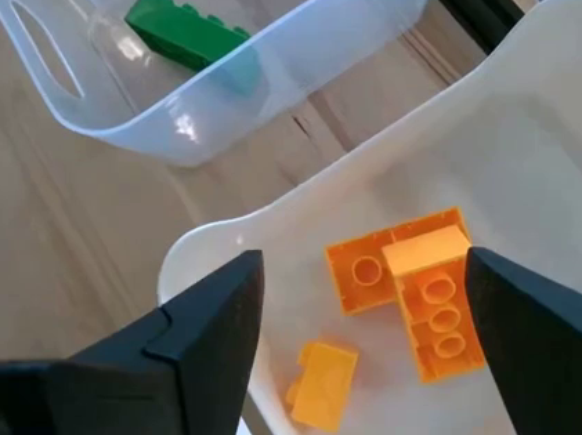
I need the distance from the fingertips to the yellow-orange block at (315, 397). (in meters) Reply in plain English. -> 0.100m, roughly.
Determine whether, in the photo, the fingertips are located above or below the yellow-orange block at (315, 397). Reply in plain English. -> In the photo, the fingertips are above the yellow-orange block at (315, 397).
